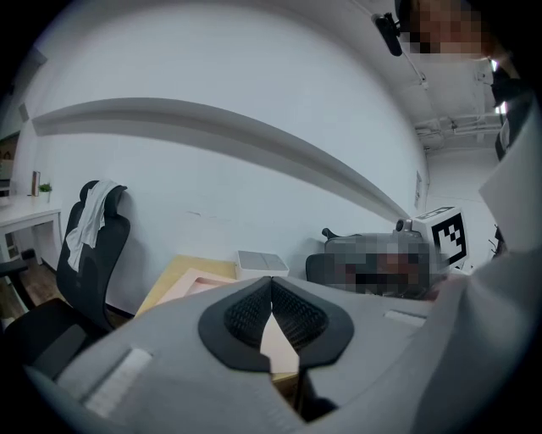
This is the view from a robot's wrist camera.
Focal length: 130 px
What's the camera depth reading for the point at <306, 255>? Tell me briefly. Estimated at 95 cm.
What distance separates the point at <243, 154> from the camera? Answer in a sentence. That's 69 cm.
How far does the camera sit from the point at <196, 195>? Tell me briefly. 64 cm or so.
